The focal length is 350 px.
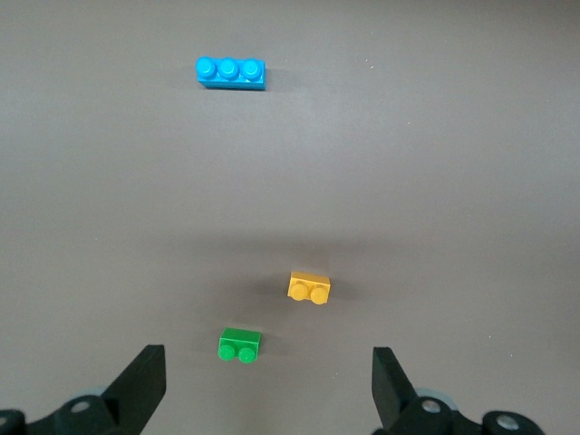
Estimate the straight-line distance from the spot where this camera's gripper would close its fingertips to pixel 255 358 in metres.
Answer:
0.41

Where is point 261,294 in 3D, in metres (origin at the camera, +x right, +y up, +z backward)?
(-0.052, -0.122, -0.583)

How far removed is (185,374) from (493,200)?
0.59m

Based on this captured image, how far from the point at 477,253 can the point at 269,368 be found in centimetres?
39.8

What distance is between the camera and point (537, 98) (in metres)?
0.53

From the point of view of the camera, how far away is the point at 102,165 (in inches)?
21.66

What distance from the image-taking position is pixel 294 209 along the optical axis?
1.838 ft

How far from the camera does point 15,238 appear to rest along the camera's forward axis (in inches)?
22.40

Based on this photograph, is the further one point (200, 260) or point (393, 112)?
point (200, 260)

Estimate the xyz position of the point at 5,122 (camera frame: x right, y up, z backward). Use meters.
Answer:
(-0.445, 0.153, -0.540)

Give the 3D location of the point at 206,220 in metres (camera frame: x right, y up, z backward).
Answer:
(-0.139, 0.001, -0.564)

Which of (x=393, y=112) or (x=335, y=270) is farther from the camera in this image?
(x=335, y=270)

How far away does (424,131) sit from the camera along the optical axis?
0.54 metres

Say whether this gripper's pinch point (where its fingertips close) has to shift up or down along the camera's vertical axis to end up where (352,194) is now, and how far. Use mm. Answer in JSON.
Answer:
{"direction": "up", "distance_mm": 105}

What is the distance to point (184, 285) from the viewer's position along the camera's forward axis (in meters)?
0.58

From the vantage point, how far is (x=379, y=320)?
0.59 metres

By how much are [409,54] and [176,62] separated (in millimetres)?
351

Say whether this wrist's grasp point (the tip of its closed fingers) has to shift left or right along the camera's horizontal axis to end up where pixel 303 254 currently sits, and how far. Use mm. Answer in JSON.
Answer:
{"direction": "right", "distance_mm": 27}

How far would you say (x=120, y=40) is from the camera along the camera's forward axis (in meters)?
0.52

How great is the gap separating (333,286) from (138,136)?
391mm

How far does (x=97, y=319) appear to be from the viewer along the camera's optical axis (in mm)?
591

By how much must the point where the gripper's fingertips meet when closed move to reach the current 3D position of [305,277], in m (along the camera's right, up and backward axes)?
(0.031, -0.026, -0.390)

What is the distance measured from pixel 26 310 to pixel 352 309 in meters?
0.55

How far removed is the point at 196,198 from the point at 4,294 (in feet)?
1.20
